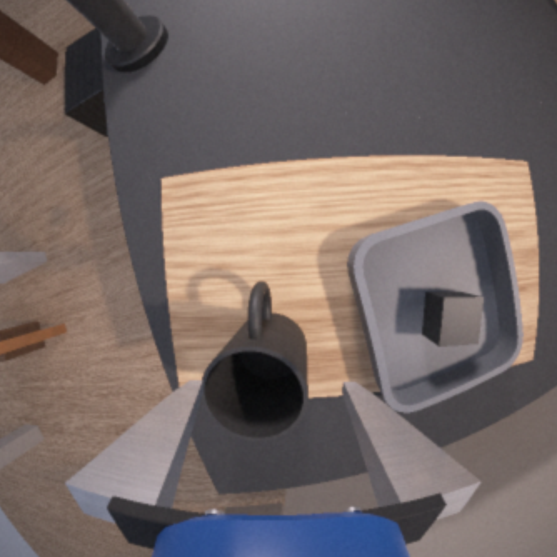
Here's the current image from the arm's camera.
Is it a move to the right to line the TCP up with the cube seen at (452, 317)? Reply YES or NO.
YES
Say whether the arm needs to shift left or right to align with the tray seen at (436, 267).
right
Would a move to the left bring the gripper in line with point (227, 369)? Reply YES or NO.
YES
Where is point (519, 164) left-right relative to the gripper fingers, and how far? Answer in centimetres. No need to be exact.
30 centimetres to the right
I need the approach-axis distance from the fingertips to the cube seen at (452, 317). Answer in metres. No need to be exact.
0.08 metres
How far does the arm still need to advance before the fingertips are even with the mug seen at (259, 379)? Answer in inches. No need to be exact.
5 inches
